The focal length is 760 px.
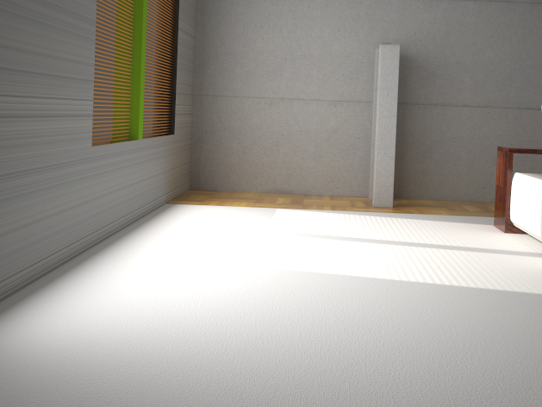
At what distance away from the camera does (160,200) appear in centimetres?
726

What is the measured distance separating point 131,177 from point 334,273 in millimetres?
2209

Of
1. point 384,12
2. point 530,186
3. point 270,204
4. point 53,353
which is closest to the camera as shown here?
point 53,353

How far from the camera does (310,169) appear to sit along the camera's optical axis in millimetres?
8776

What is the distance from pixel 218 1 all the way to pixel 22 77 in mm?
5173

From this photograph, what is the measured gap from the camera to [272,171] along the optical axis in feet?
28.9

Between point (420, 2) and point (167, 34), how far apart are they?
2.87 meters

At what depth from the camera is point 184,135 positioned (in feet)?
27.4

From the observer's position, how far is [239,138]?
8789 millimetres

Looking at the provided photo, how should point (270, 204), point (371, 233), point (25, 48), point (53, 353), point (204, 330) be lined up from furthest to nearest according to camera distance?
1. point (270, 204)
2. point (371, 233)
3. point (25, 48)
4. point (204, 330)
5. point (53, 353)

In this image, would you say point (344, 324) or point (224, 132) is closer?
point (344, 324)

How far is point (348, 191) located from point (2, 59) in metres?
5.71

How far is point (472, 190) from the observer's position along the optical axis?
869cm

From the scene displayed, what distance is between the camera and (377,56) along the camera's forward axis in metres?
8.23

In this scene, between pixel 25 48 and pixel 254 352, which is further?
pixel 25 48

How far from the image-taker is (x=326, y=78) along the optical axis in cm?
864

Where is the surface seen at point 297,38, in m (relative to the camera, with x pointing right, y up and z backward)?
(0.30, 1.89, -8.61)

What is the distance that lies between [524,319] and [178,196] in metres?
5.10

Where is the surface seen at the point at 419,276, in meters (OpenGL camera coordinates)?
(0.88, -0.43, -4.53)

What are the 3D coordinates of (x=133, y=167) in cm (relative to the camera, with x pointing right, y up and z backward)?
(-108, 29, -610)

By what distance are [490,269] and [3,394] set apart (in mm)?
3165

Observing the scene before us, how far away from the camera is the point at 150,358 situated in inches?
116

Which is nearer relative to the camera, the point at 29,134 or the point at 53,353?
the point at 53,353
